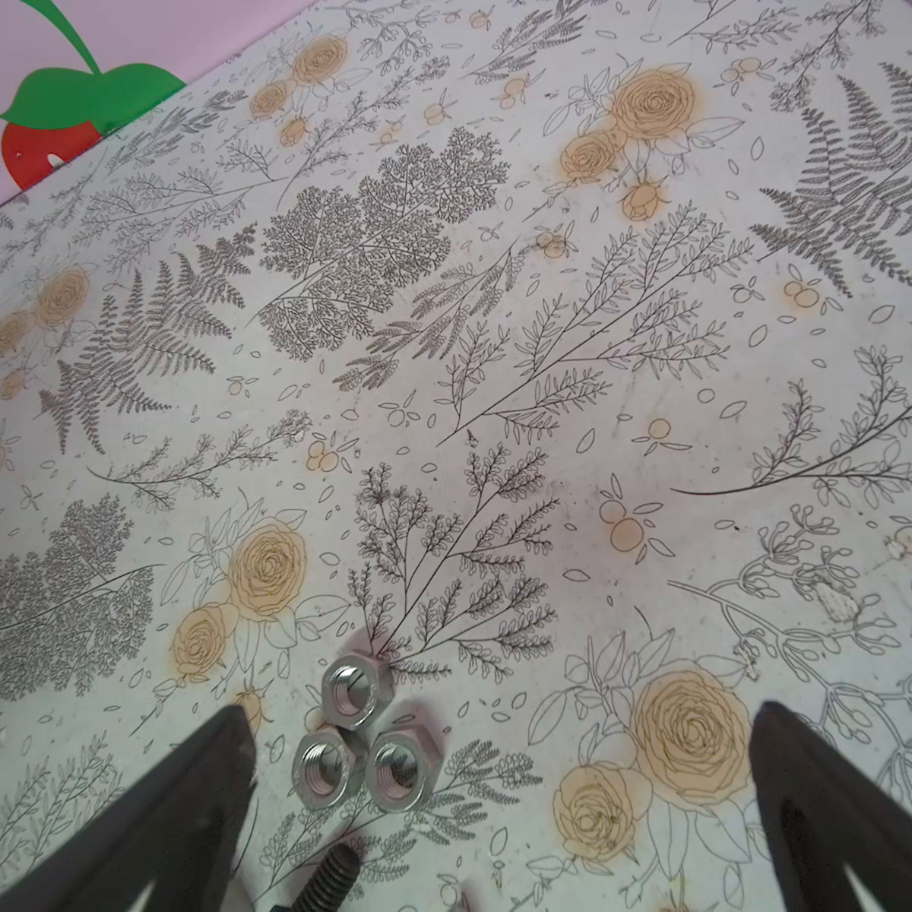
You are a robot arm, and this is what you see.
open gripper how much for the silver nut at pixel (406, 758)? Around 2.6 centimeters.
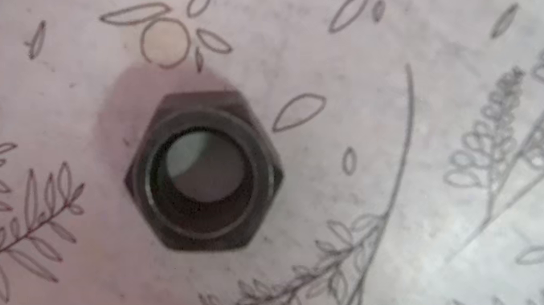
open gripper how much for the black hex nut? Around 2.0 centimeters.
